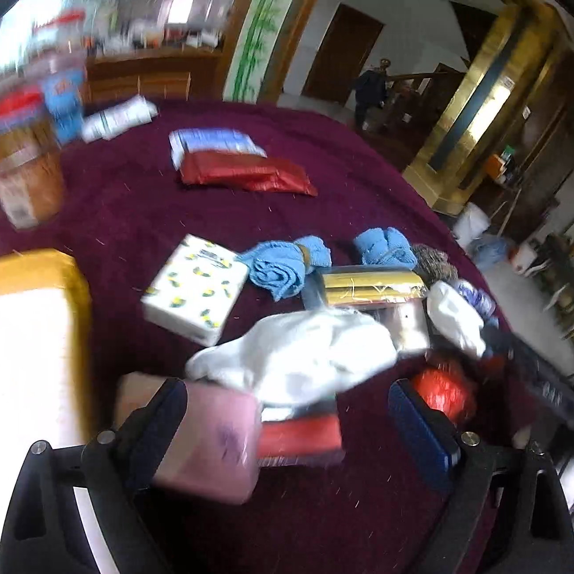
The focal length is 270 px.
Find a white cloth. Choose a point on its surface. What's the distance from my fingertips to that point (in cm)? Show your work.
Where the fingertips would meet: pixel (287, 375), depth ≈ 13.1 cm
White cloth: pixel (300, 357), depth ≈ 14.6 cm
Forward = object depth - fingertip depth = 14.6 - 13.1 = 1.5 cm
Right of the fingertips ≈ 0.7 cm
Down from the fingertips ≈ -0.6 cm
Total distance = √(forward² + right² + down²) = √(1.5² + 0.7² + (-0.6)²) = 1.8 cm
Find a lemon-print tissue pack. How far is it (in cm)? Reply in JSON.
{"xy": [192, 296], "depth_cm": 17.1}
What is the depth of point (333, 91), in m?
3.513
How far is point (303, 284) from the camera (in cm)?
21.3
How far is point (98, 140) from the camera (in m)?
0.303
